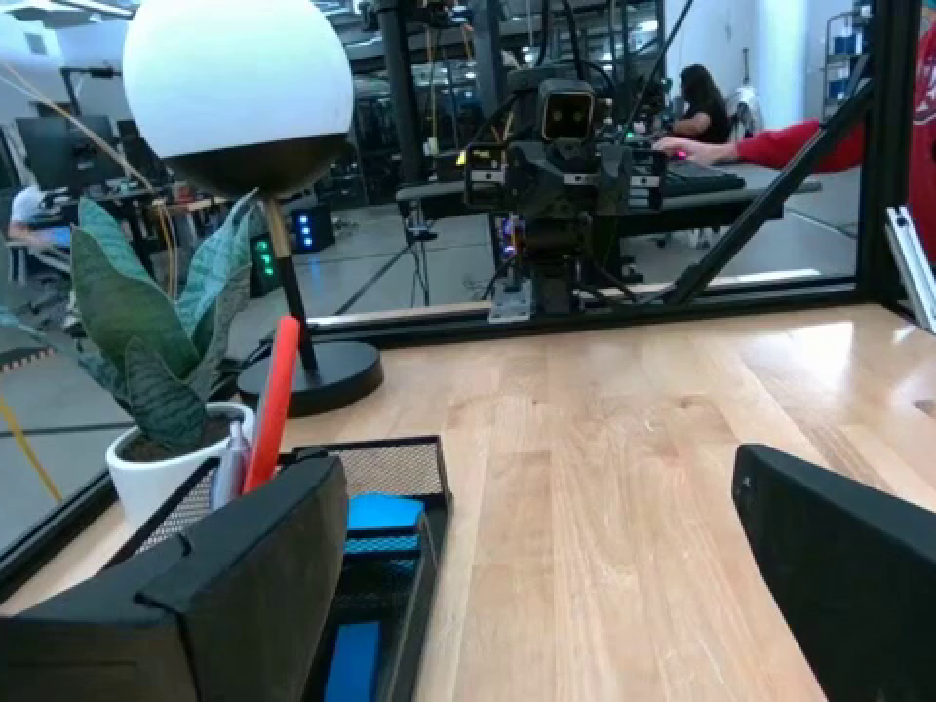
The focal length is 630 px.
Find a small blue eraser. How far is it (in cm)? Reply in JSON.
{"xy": [355, 650], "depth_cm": 31.1}
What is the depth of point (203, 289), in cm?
43.1
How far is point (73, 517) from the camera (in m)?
0.464
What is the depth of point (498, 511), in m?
0.422
